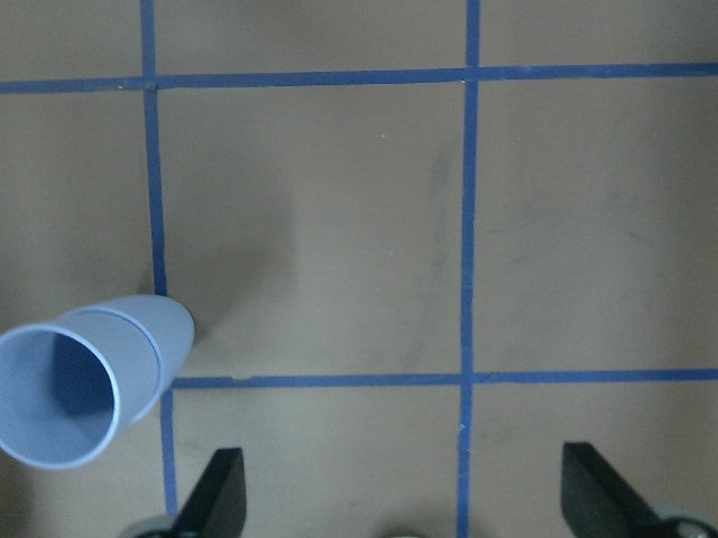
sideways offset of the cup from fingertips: left: 200 mm
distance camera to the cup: 351 mm
